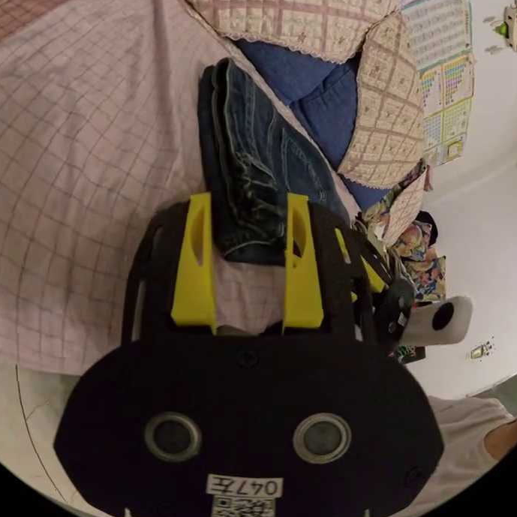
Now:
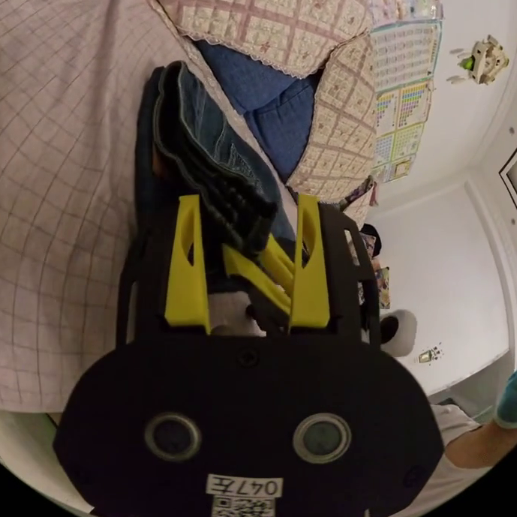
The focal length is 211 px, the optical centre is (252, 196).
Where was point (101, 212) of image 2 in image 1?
[177, 185]
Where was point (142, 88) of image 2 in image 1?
[197, 85]
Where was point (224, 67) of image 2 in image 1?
[266, 61]
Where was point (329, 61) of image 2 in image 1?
[365, 43]
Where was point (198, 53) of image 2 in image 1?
[239, 51]
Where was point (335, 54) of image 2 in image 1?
[370, 35]
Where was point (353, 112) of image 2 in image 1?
[397, 93]
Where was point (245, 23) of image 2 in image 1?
[279, 17]
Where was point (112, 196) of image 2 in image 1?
[185, 173]
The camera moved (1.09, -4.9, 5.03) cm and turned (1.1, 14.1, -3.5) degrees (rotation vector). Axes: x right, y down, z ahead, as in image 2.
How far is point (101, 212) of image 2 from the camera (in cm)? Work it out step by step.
Same point in image 1: (177, 185)
Lens distortion: too large to triangulate
Estimated depth ≈ 28.3 cm
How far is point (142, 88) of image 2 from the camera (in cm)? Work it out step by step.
Same point in image 1: (197, 85)
Lens distortion: too large to triangulate
Estimated depth ≈ 44.0 cm
